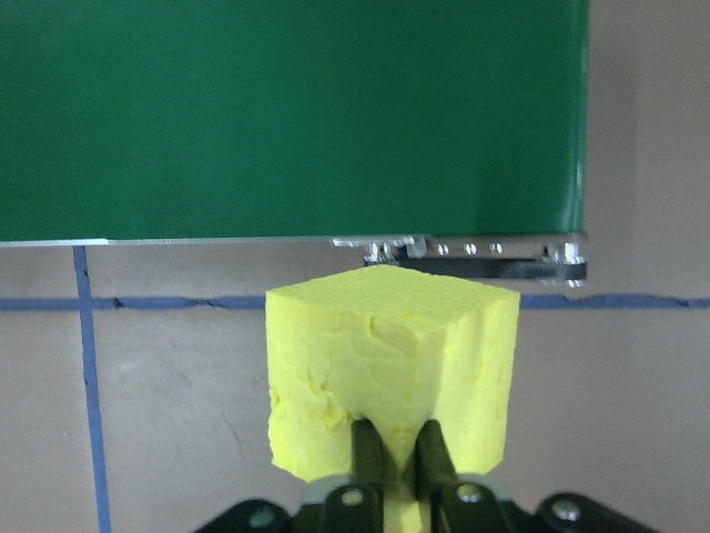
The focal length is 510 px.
- Need the closer of the spot at pixel [426, 128] and the spot at pixel [337, 431] to the camera.
- The spot at pixel [337, 431] is closest.
- How far does the spot at pixel [518, 76] lie from the point of view of this shot?
- About 10.2 in from the camera.
- Do you think the spot at pixel [214, 283] or the spot at pixel [531, 220] is closer to the camera?
- The spot at pixel [531, 220] is the nearer one.
- Depth estimate for the block @ [389, 366], please.
- The camera is 5.7 in from the block @ [389, 366].
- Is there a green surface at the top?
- Yes, there is.
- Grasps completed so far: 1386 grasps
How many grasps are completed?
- So far, 1386 grasps have been completed.
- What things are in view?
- Yellow block, black gripper fingers, green panel, blue tape lines, metal hardware
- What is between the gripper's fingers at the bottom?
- It is a yellow, foam-like block.
